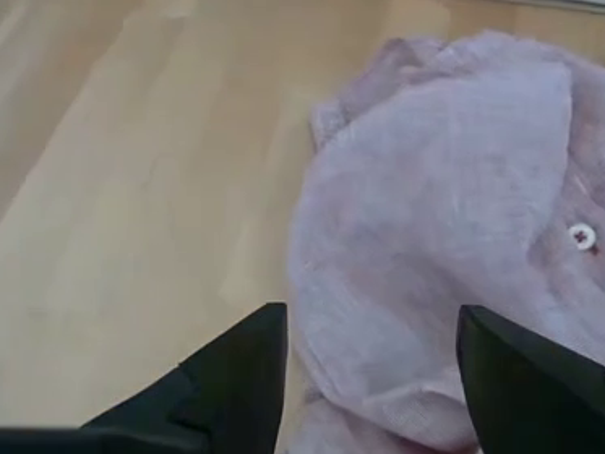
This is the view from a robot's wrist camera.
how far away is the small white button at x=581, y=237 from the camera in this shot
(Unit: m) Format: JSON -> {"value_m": 0.250}
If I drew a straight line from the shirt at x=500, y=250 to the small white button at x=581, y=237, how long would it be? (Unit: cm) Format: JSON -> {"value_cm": 6.3}
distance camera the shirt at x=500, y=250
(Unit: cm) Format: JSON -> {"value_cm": 21.6}
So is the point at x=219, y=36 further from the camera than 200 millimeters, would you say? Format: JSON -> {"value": true}
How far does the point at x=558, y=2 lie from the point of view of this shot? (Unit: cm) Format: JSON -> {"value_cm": 38.1}
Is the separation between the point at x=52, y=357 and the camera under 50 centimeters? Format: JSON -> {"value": true}
